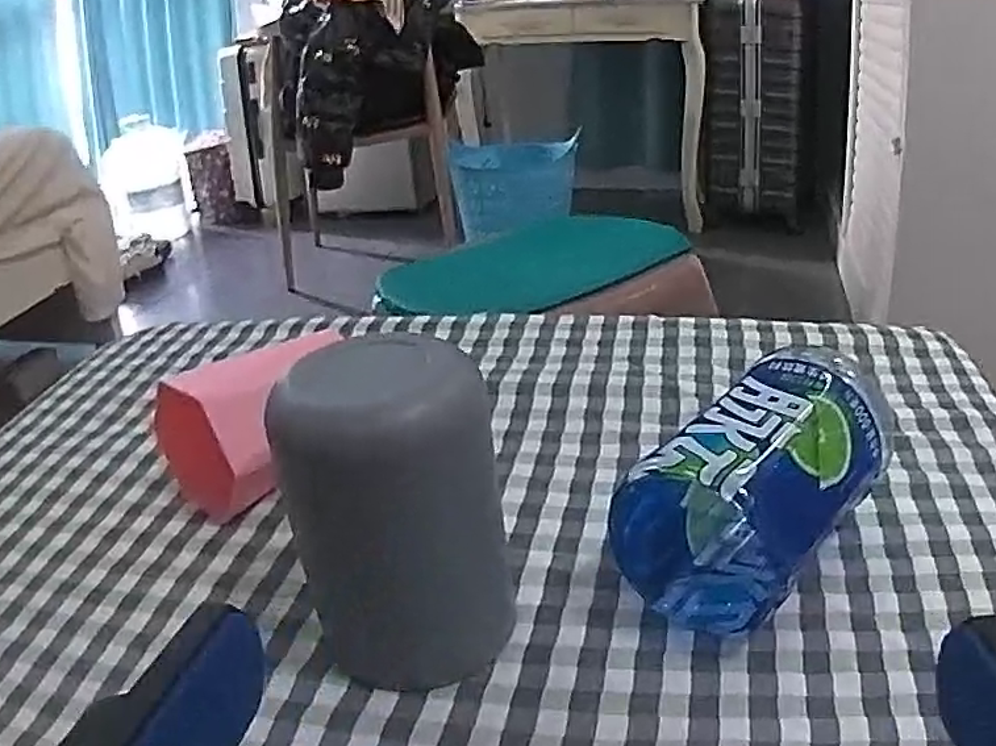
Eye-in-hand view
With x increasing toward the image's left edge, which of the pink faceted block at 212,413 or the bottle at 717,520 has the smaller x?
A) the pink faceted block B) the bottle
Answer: B) the bottle
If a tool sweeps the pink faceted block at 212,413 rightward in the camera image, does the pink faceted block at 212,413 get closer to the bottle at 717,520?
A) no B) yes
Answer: B) yes
